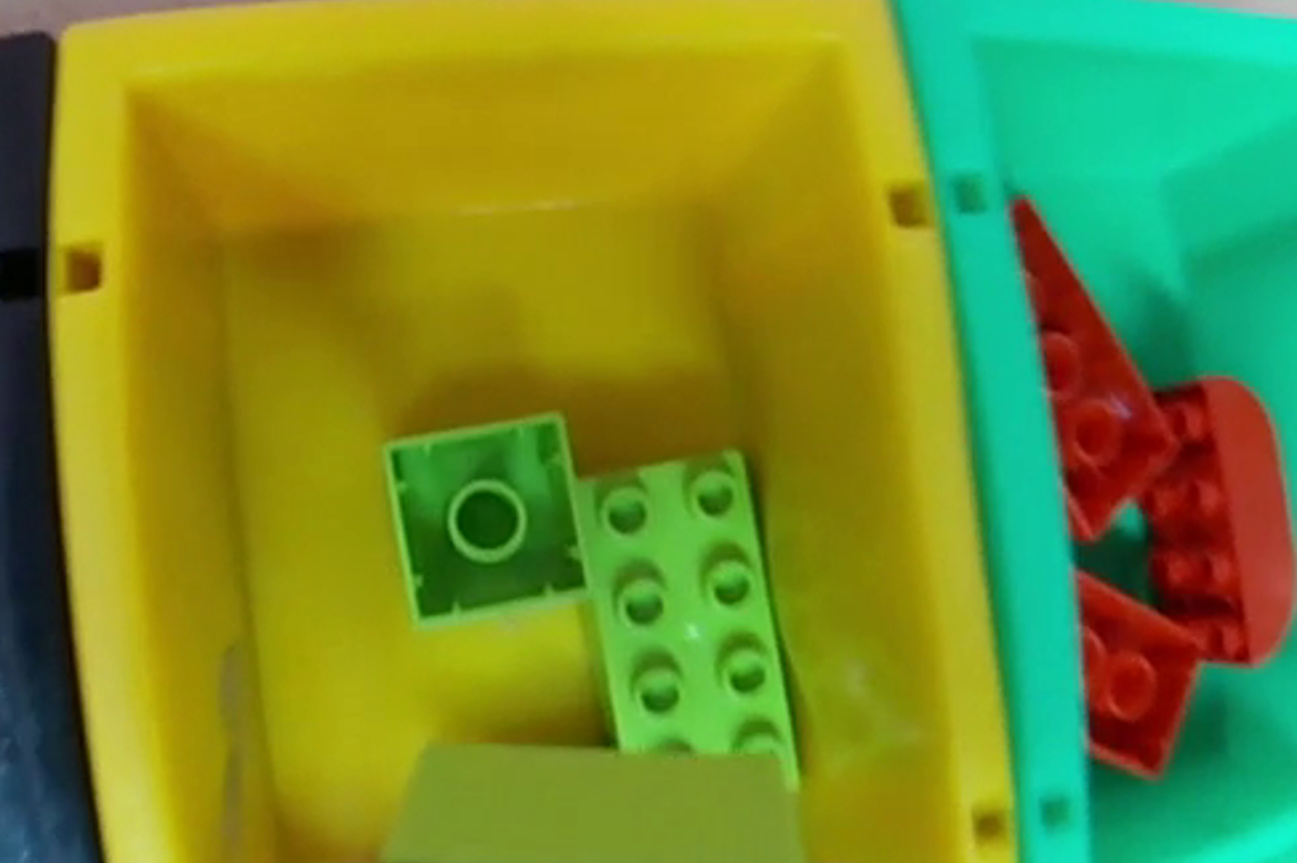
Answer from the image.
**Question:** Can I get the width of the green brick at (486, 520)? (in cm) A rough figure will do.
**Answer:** 3

